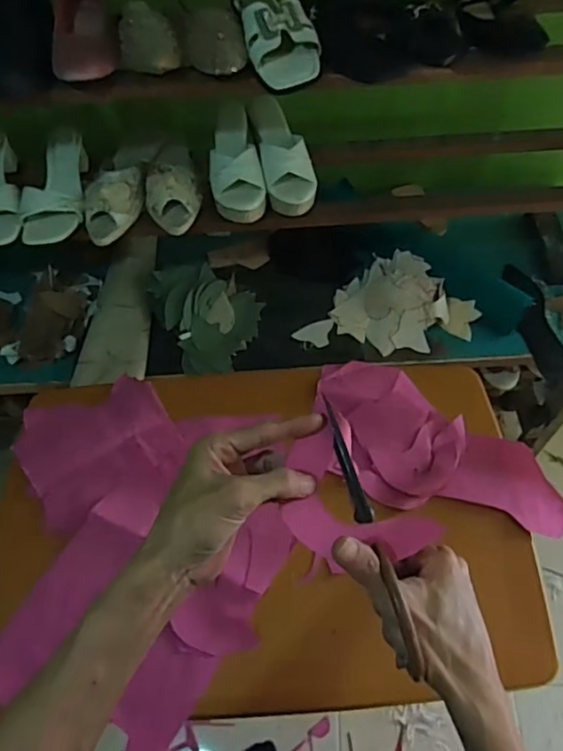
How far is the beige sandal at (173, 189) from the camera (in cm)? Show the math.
Opposite edges: (174, 143), (173, 236)
Real span ≈ 15.2 cm
Span in the image = √((174 - 173)² + (236 - 143)²) = 93 px
Focal length ≈ 580 px
Depth = focal length × real span / span in the image = 580 × 15.2 / 93 = 94.8 cm
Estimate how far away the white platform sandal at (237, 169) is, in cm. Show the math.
Opposite edges: (223, 105), (249, 223)
Real span ≈ 19.7 cm
Span in the image = √((249 - 223)² + (223 - 105)²) = 121 px
Depth = focal length × real span / span in the image = 580 × 19.7 / 121 = 94.4 cm
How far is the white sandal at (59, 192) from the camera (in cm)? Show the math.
Opposite edges: (59, 129), (48, 244)
Real span ≈ 19.0 cm
Span in the image = √((59 - 48)² + (244 - 129)²) = 116 px
Depth = focal length × real span / span in the image = 580 × 19.0 / 116 = 95.0 cm
